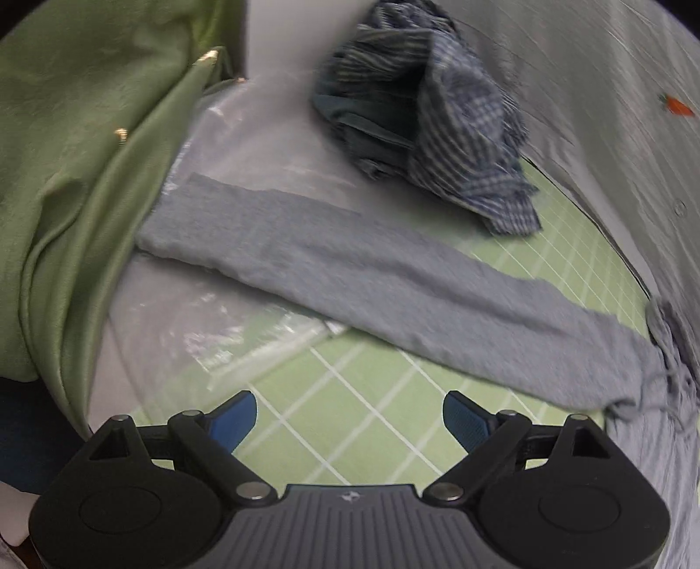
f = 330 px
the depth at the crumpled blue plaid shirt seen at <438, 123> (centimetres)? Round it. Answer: 19 cm
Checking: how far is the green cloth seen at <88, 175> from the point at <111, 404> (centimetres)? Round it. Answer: 18 cm
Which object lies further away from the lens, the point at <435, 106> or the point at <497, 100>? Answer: the point at <497, 100>
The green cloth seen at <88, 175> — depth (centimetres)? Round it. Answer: 18 cm
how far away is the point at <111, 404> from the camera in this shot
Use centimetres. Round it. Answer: 17 cm
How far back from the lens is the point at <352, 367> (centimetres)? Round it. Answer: 22 cm
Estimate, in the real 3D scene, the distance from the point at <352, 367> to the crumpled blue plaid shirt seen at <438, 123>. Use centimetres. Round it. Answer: 18 cm
